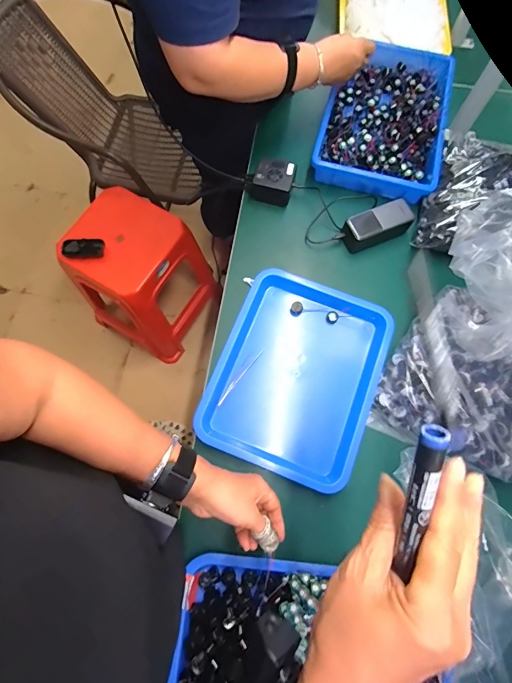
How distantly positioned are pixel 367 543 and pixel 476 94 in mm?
851

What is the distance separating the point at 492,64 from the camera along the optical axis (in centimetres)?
64.8

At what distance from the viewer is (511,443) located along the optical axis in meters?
0.506

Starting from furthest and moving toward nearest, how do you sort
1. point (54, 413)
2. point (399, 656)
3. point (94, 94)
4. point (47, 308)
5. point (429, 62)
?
1. point (47, 308)
2. point (94, 94)
3. point (429, 62)
4. point (54, 413)
5. point (399, 656)

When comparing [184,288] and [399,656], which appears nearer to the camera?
[399,656]

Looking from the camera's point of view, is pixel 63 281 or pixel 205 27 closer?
pixel 205 27

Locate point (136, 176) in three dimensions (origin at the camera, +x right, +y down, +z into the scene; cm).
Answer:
(-38.7, -53.5, 112.3)

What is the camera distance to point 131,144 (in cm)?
133.0

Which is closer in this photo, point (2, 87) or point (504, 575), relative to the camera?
point (504, 575)

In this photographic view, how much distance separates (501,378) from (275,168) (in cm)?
54.3

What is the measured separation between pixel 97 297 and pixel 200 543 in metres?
1.071

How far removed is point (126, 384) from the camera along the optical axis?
4.463 feet

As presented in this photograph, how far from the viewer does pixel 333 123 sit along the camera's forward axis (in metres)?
0.738

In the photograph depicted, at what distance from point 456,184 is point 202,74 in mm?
476

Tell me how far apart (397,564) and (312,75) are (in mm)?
715

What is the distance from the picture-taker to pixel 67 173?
63.62 inches

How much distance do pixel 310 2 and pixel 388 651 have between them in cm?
90.2

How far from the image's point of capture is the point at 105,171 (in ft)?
4.052

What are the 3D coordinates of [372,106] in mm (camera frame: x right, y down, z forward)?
(262, -528, 779)

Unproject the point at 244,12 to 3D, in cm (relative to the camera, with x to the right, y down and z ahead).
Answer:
(-1.9, -52.1, 54.9)

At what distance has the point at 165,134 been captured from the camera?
1.283m

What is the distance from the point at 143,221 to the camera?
1.016 m

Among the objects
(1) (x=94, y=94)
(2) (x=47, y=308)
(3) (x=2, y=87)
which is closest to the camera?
(3) (x=2, y=87)
